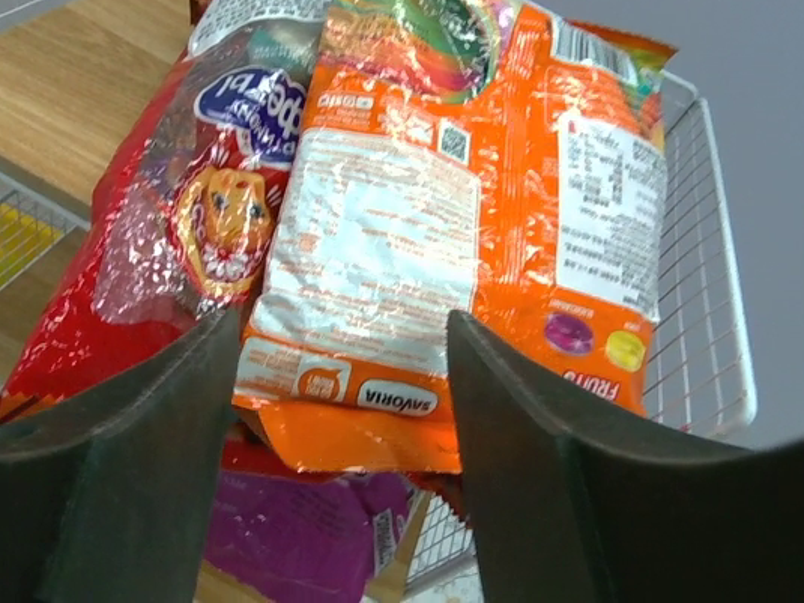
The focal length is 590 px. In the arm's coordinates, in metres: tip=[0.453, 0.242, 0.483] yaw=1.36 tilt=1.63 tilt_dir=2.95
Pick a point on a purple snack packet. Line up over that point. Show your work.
Purple snack packet: pixel (301, 542)
Spot straight below the gripper: (340, 324)
Error right in the picture ≈ 0.033 m (measured parallel to the ground, though from here the point appears left of the landing spot)
Error up in the picture ≈ 0.000 m
Picture right, in the arm's axes = (cos(yaw), sin(yaw)) = (cos(1.36), sin(1.36)) = (0.209, 0.978)
Picture up, in the arm's axes = (-sin(yaw), cos(yaw)) = (-0.978, 0.209)
Move = error right × picture right + error up × picture up = 0.033 × (0.209, 0.978) + 0.000 × (-0.978, 0.209) = (0.007, 0.032) m
Target = tip + move = (0.453, 0.242) + (0.007, 0.032) = (0.460, 0.274) m
Length of the move = √(0.007² + 0.032²) = 0.033 m
Already lined up (within 0.02 m)? 0.033 ≥ 0.02, so no
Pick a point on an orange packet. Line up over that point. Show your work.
Orange packet: pixel (481, 166)
Spot straight below the gripper: (340, 324)
Error right in the picture ≈ 0.036 m
Error up in the picture ≈ 0.049 m
Picture right, in the arm's axes = (cos(yaw), sin(yaw)) = (cos(1.36), sin(1.36)) = (0.209, 0.978)
Picture up, in the arm's axes = (-sin(yaw), cos(yaw)) = (-0.978, 0.209)
Move = error right × picture right + error up × picture up = 0.036 × (0.209, 0.978) + 0.049 × (-0.978, 0.209) = (-0.040, 0.045) m
Target = tip + move = (0.453, 0.242) + (-0.040, 0.045) = (0.413, 0.287) m
Length of the move = √((-0.040)² + 0.045²) = 0.060 m
Already lined up (within 0.02 m)? 0.060 ≥ 0.02, so no
